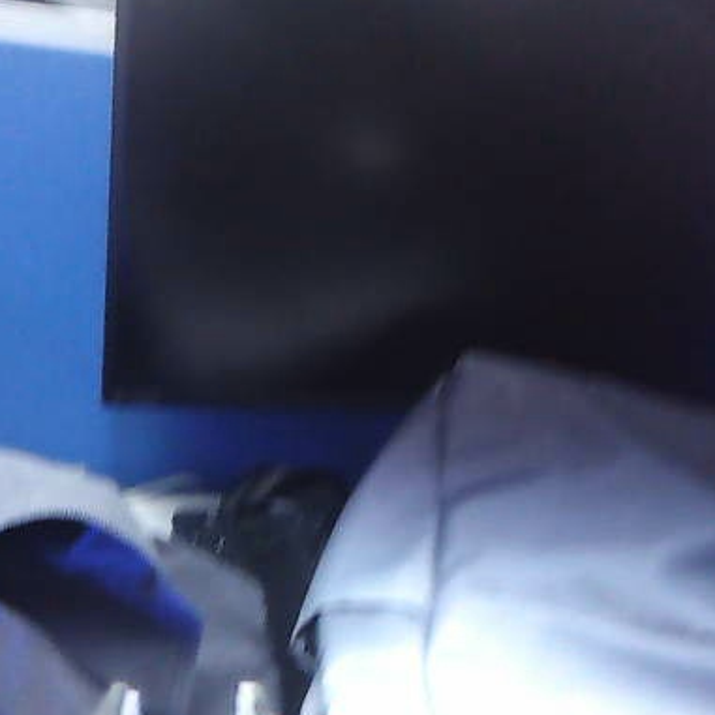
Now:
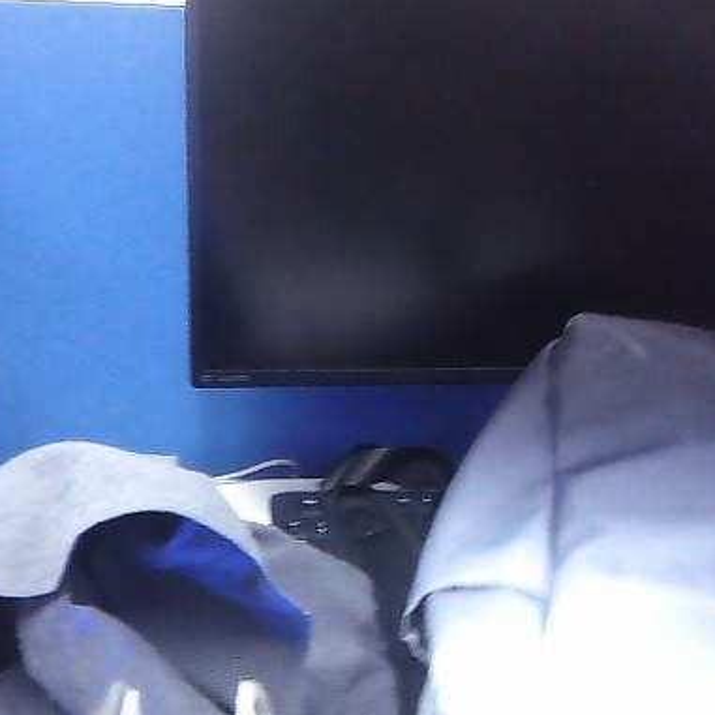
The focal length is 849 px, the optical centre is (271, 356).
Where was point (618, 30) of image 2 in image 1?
[506, 101]
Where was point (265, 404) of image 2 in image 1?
[173, 422]
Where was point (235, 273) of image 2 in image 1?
[151, 298]
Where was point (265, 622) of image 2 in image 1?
[160, 624]
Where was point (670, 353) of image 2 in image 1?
[538, 392]
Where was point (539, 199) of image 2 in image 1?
[433, 247]
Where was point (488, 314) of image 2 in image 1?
[385, 348]
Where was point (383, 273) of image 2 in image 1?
[290, 305]
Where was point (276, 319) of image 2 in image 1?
[188, 344]
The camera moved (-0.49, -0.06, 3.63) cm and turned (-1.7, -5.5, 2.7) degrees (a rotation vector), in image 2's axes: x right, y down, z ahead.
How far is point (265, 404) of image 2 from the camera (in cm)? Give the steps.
Match in image 1: (173, 422)
Lens distortion: small
Without the rotation = (173, 422) rotated by (1.7, 5.5, -2.7) degrees = (258, 399)
Disparity in x = 258 − 265 = -7 px, too small to triangulate
Depth ≈ 71.6 cm
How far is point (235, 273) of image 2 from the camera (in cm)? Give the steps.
Match in image 1: (151, 298)
Lens distortion: small
Without the rotation = (151, 298) rotated by (1.7, 5.5, -2.7) degrees = (230, 277)
Disparity in x = 230 − 235 = -5 px, too small to triangulate
Depth ≈ 56.4 cm
